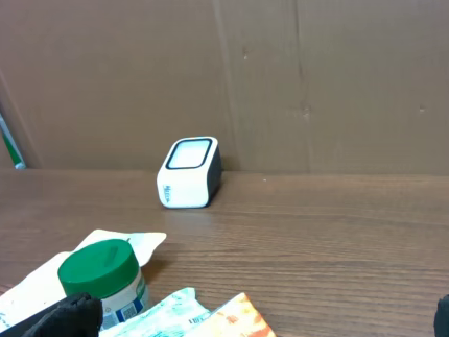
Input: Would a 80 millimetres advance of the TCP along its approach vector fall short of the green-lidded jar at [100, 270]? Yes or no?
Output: Yes.
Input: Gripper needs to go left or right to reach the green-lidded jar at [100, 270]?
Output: Left.
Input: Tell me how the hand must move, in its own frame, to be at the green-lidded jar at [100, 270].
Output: Left by 156 millimetres, down by 121 millimetres, forward by 168 millimetres.
